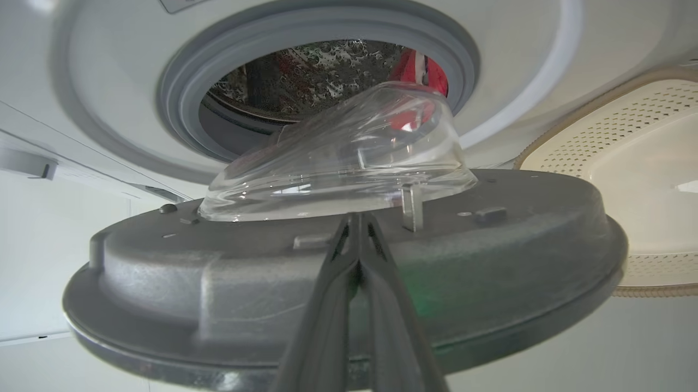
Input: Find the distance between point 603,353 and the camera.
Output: About 37.4 centimeters.
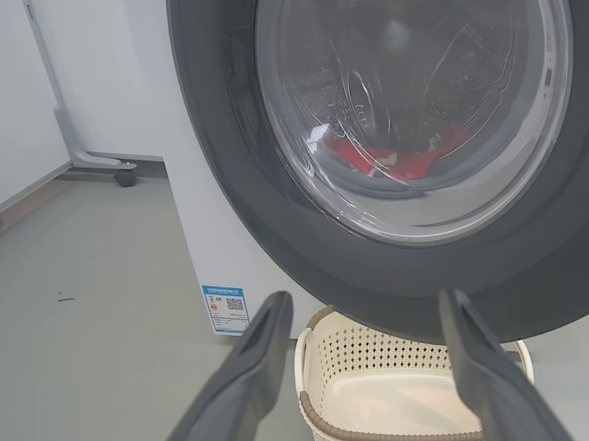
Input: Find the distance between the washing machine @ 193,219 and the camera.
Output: About 46.5 centimeters.
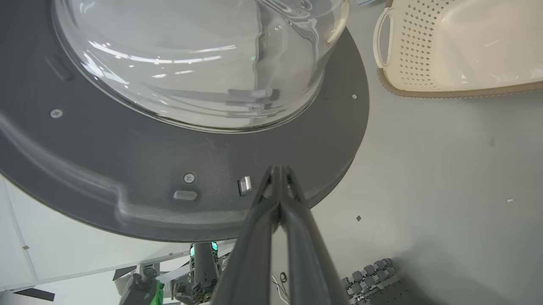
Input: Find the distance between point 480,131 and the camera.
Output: About 32.6 centimeters.
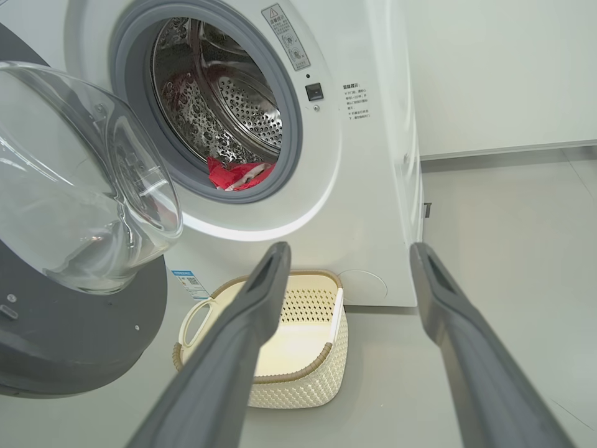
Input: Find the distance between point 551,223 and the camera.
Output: About 58.7 centimeters.
